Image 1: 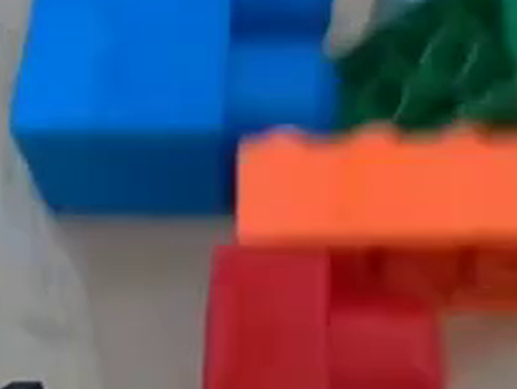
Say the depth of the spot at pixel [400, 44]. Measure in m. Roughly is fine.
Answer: 0.16 meters
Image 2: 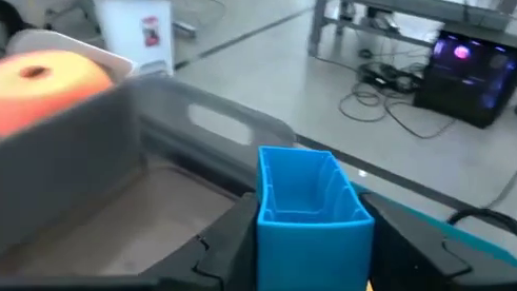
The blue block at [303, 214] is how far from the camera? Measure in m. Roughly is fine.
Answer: 0.14 meters
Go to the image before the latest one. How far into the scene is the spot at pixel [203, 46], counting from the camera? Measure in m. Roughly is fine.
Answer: 0.15 meters
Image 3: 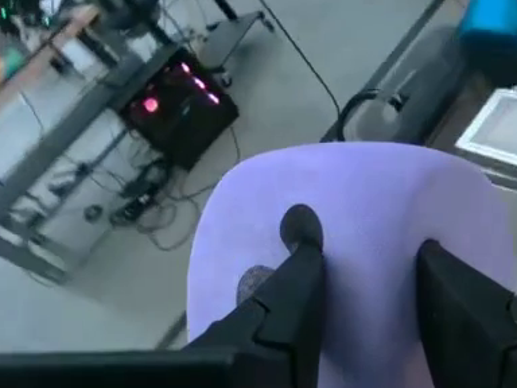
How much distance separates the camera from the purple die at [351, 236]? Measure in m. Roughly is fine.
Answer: 0.09 meters
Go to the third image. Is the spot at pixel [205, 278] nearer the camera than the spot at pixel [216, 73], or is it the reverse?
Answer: The spot at pixel [205, 278]
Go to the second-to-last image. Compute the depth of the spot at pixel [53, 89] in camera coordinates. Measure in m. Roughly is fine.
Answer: 0.23 meters
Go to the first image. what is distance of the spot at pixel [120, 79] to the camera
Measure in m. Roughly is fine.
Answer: 0.14 meters
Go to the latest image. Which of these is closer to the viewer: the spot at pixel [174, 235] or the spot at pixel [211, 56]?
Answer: The spot at pixel [174, 235]
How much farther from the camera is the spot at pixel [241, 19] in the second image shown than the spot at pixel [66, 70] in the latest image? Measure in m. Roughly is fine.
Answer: 0.58 meters
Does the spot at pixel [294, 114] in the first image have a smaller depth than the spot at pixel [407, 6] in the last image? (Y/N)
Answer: Y
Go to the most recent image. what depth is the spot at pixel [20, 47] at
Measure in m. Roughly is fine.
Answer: 2.32 meters
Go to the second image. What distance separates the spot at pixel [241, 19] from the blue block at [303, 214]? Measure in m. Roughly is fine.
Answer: 3.21 meters
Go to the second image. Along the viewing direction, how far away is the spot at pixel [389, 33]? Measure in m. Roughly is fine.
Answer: 2.31 meters
